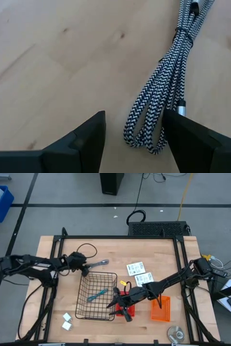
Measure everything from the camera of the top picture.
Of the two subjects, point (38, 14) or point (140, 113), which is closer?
point (140, 113)

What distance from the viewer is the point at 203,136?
6.6 centimetres

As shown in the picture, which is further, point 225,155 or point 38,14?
point 38,14

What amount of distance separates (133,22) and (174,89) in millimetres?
68

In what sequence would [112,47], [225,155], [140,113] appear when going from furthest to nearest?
1. [112,47]
2. [140,113]
3. [225,155]

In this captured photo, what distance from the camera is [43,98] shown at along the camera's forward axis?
11.4 centimetres

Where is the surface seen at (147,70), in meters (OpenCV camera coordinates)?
(0.025, -0.013, 0.121)

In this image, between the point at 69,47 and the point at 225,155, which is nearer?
the point at 225,155

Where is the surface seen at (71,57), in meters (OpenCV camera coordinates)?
(-0.034, -0.023, 0.124)

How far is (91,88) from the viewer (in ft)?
0.382

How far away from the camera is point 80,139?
67 millimetres

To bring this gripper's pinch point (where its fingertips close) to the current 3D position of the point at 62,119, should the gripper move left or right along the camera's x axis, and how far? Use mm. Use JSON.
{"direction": "left", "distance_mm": 50}

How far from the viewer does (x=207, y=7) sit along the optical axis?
0.133 m

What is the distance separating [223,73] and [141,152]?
3.46 inches

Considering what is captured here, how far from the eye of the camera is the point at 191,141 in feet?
0.231

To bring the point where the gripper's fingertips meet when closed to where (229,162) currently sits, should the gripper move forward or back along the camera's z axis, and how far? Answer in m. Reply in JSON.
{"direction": "back", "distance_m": 0.060}

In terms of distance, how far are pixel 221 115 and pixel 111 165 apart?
0.282ft

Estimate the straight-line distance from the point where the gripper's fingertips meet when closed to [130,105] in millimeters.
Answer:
8

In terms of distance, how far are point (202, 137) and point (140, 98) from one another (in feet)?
0.160

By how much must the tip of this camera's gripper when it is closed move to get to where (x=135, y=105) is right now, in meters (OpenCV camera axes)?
(0.001, -0.007, -0.003)

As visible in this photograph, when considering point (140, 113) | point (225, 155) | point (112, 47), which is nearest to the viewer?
point (225, 155)

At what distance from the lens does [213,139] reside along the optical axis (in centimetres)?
6.3

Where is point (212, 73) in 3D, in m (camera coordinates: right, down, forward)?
(0.076, -0.010, 0.119)

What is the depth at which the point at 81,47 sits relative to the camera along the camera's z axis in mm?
127

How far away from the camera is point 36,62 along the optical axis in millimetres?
123

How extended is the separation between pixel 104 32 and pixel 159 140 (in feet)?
0.312

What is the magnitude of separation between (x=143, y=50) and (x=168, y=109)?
5.1 centimetres
